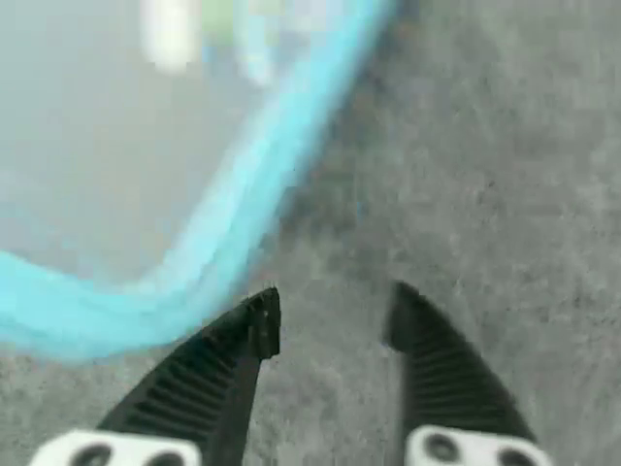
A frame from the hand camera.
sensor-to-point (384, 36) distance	195 mm
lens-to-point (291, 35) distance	186 mm
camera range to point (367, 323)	195 mm
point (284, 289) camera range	187 mm
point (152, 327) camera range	177 mm
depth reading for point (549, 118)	212 mm
